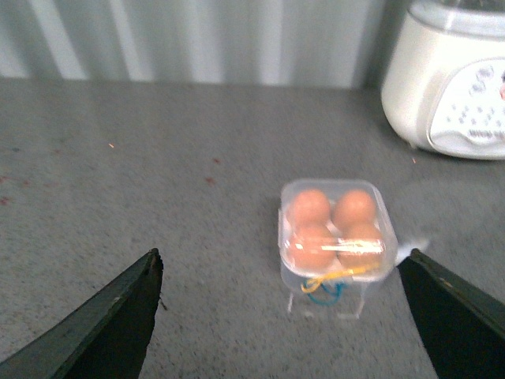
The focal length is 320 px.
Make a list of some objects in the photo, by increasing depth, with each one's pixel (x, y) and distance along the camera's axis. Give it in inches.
1. brown egg: [306, 251], 10.3 in
2. clear plastic egg container: [338, 242], 10.6 in
3. brown egg: [365, 230], 10.7 in
4. brown egg: [355, 207], 11.6 in
5. brown egg: [310, 206], 11.6 in
6. white rice cooker: [443, 91], 15.2 in

